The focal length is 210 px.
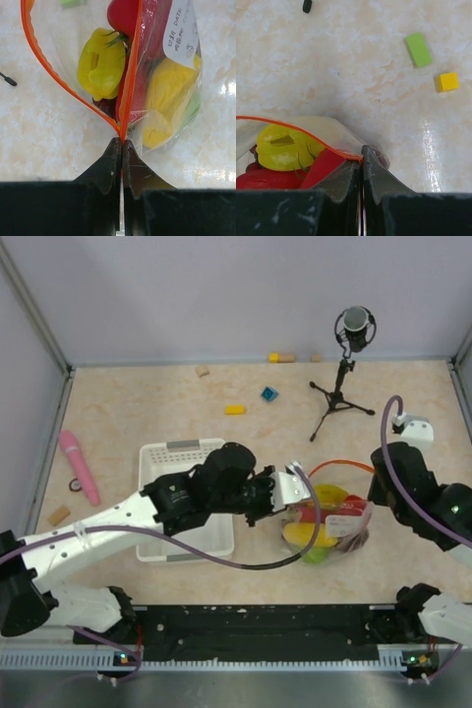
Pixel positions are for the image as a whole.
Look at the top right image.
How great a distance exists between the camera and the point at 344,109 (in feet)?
1.188

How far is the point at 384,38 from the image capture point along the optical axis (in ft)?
1.179

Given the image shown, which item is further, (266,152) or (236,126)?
(236,126)

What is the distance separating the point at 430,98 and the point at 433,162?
10.5cm

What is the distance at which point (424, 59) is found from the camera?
33.3cm

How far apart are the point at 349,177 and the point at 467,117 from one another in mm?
309

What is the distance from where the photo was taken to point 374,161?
0.355 feet

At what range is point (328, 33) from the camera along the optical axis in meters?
0.373

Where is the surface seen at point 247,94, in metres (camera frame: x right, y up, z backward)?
(-0.186, 0.041, -0.387)

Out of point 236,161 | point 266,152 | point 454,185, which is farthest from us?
point 236,161

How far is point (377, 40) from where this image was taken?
0.361m

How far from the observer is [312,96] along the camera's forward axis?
37.1cm

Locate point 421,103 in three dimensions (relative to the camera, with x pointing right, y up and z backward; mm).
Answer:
(111, 25, -345)

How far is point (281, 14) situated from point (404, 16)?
0.715ft

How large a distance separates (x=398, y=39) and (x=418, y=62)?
0.056 meters

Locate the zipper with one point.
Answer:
(244, 117)

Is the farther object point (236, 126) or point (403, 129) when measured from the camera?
point (236, 126)

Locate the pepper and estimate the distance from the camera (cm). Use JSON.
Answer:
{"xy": [285, 147], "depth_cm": 23.1}

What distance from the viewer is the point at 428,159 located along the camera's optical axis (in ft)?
1.111
